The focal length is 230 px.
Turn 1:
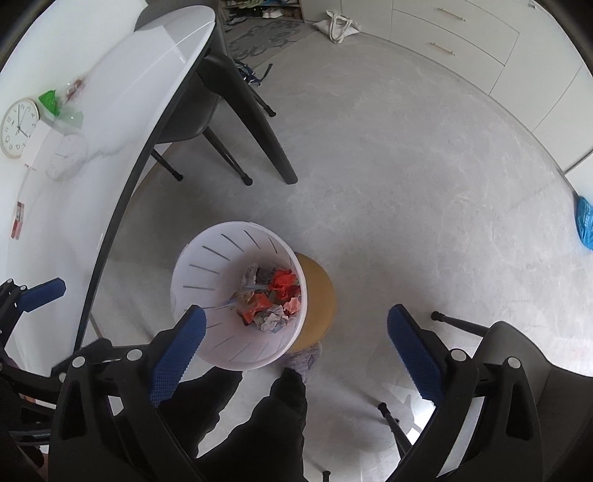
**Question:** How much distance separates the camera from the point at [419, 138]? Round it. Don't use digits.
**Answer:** ninety centimetres

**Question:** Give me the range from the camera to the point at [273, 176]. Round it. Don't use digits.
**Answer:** ninety-eight centimetres

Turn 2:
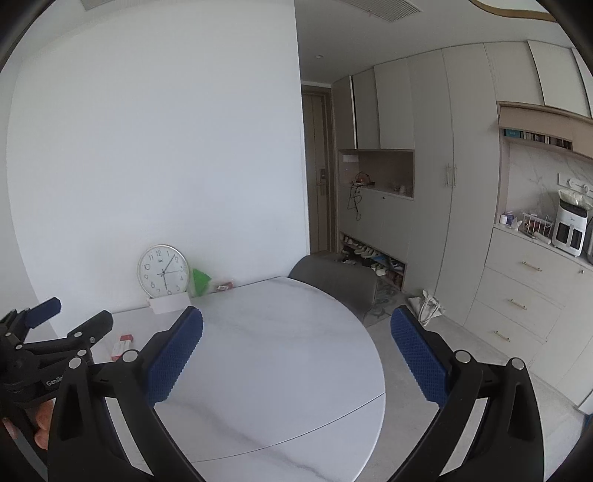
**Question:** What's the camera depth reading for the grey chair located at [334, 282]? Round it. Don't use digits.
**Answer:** one hundred six centimetres

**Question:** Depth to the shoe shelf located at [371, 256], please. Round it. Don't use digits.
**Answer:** two hundred fifty-six centimetres

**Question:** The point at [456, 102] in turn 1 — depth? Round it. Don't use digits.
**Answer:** ninety centimetres

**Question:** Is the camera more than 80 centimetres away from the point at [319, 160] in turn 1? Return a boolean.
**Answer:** true

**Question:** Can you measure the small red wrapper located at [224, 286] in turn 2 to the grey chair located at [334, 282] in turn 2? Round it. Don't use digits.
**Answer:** fifty-three centimetres

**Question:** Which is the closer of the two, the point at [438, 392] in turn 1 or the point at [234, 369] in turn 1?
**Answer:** the point at [438, 392] in turn 1

